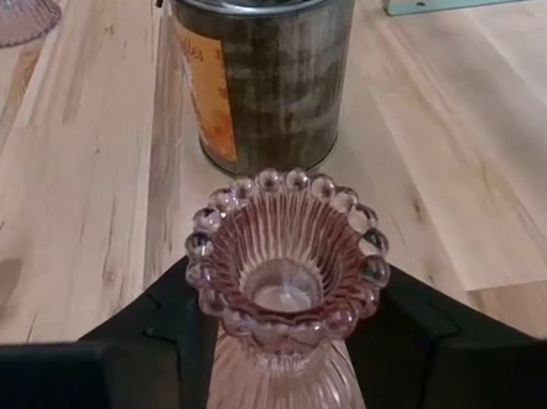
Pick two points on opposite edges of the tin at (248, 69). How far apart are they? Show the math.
Real span ~ 6.8 cm
Edge pixels: (185, 69), (344, 69)
Apparent span = 344 - 185 = 159 px
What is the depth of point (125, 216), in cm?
19.5
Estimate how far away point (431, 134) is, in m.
0.214
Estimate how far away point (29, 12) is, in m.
0.300
